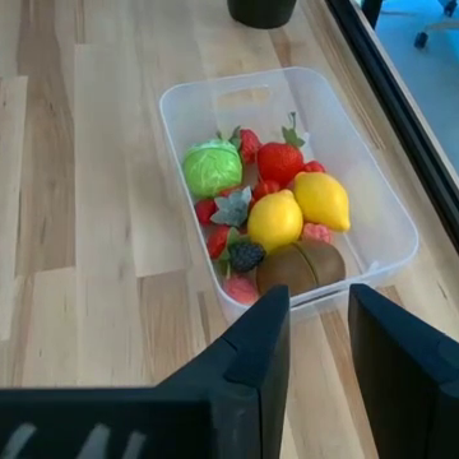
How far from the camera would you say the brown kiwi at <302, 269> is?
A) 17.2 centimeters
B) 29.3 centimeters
B)
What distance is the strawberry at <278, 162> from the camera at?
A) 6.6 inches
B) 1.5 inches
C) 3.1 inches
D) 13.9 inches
D)
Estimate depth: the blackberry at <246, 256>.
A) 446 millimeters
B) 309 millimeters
B)
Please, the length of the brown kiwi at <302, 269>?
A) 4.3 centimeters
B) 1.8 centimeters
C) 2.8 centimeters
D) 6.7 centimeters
D)
